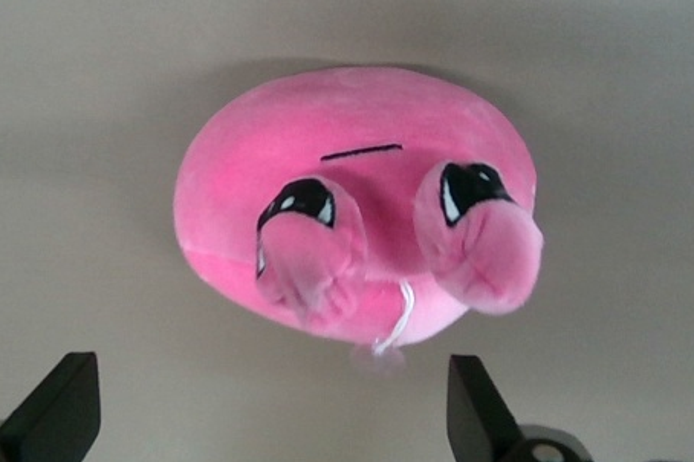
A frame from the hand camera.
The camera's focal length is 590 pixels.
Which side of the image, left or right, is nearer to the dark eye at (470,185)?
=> right
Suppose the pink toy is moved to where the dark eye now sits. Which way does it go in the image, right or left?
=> right
